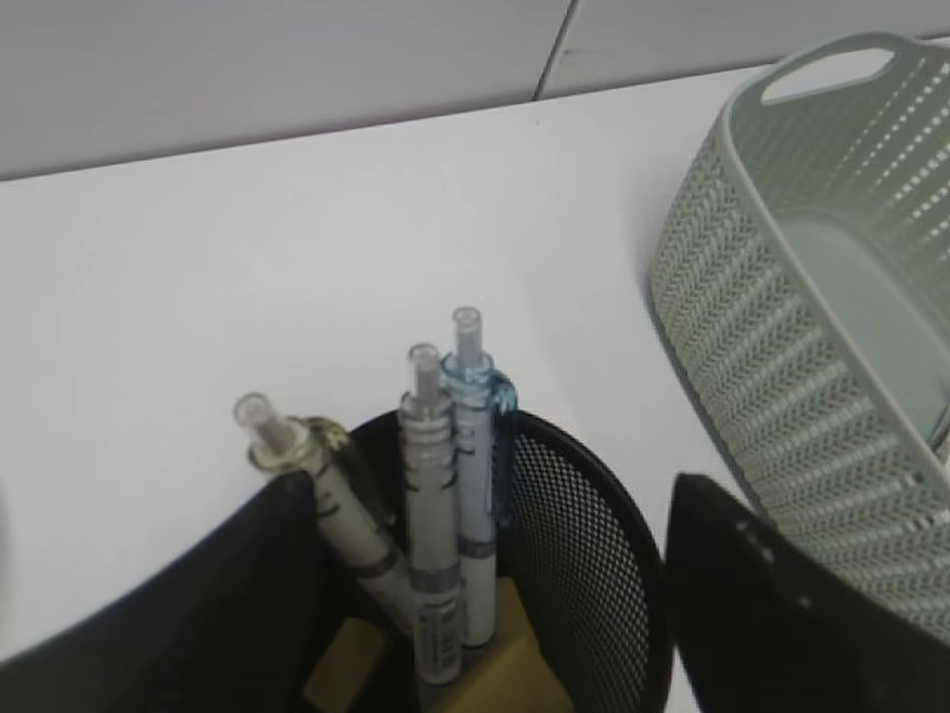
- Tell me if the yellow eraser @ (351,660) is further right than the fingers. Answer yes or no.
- no
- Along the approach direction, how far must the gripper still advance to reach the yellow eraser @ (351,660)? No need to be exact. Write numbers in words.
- two inches
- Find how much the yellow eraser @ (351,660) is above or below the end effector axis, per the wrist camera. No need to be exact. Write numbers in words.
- three inches down
